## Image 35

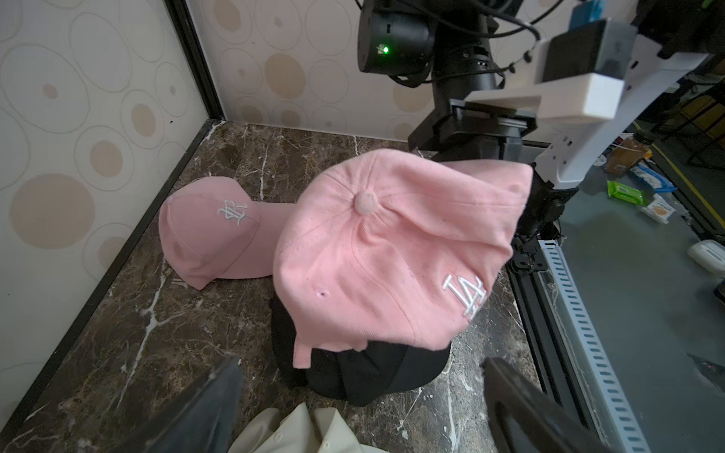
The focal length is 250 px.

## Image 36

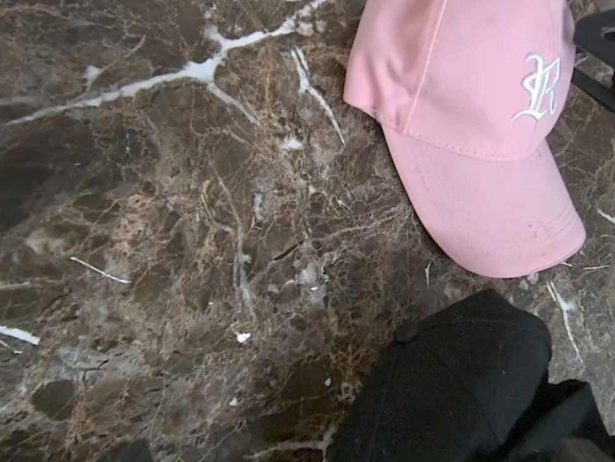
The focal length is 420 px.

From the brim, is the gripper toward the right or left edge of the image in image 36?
Left

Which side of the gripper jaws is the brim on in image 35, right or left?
Left

